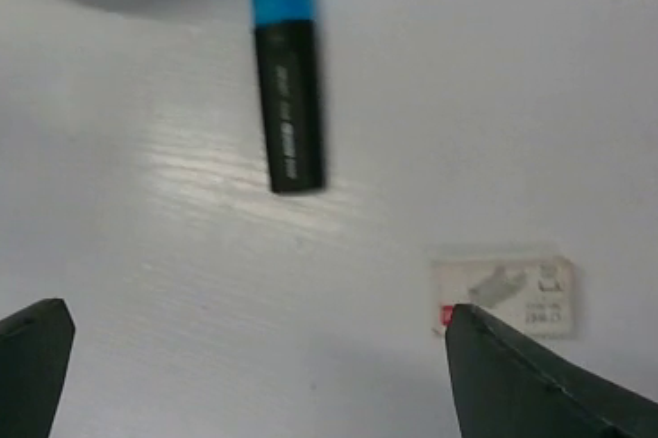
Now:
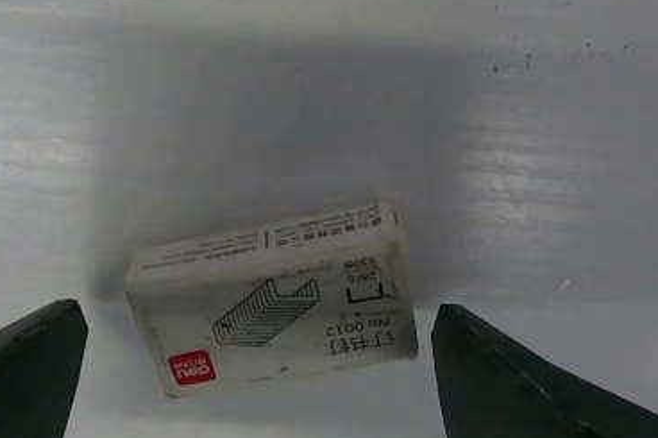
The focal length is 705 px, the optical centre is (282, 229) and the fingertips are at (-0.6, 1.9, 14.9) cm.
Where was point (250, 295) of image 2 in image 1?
[492, 275]
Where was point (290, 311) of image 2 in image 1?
[509, 290]
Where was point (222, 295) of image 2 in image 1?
[478, 273]
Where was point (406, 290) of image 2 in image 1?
[570, 288]
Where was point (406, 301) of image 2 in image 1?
[570, 294]
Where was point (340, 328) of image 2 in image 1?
[534, 306]
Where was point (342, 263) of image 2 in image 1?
[539, 265]
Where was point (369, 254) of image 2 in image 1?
[553, 265]
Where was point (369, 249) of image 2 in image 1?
[553, 263]
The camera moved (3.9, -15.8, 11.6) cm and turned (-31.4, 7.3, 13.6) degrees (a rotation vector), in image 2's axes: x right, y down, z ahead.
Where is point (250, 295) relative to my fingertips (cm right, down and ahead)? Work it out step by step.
Match in image 1: (492, 275)
Lens distortion: small
Without the rotation = (492, 275) rotated by (31.4, -7.3, -13.6) degrees = (374, -181)
Parallax in y = -181 - 295 = -476 px
Pixels from centre = -181 - 229 = -410 px
Depth = (focal length × move down - pixels from centre × move ahead) / parallax = (705 × (-15.8) - (-410) × 11.6) / (-476) = (-11139 - (-4756)) / (-476) = -6383 / (-476) = 13.4 cm
Right of the camera = (x - centre x) × depth / focal length = (250 - 282) × 13.4 / 705 = -0.6 cm
Down from the camera = (y - centre y) × depth / focal length = (295 - 229) × 13.4 / 705 = 1.3 cm
Offset = (right, down, depth) - fingertips = (-0.6, 1.3, 13.4) - (-0.6, 1.9, 14.9) = (0.0, -0.6, -1.5) cm
Would the fingertips close on that exact spot? maybe
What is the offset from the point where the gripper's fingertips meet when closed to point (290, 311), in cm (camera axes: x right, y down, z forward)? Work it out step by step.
Match in image 1: (509, 290)
Lens distortion: small
Without the rotation = (509, 290) rotated by (31.4, -7.3, -13.6) degrees = (394, -167)
Parallax in y = -167 - 311 = -478 px
Pixels from centre = -167 - 229 = -396 px
Depth = (focal length × move down - pixels from centre × move ahead) / parallax = (705 × (-15.8) - (-396) × 11.6) / (-478) = (-11139 - (-4593.6)) / (-478) = -6545.4 / (-478) = 13.7 cm
Right of the camera = (x - centre x) × depth / focal length = (290 - 282) × 13.7 / 705 = 0.2 cm
Down from the camera = (y - centre y) × depth / focal length = (311 - 229) × 13.7 / 705 = 1.6 cm
Offset = (right, down, depth) - fingertips = (0.2, 1.6, 13.7) - (-0.6, 1.9, 14.9) = (0.8, -0.3, -1.2) cm
Would the fingertips close on that exact spot? maybe
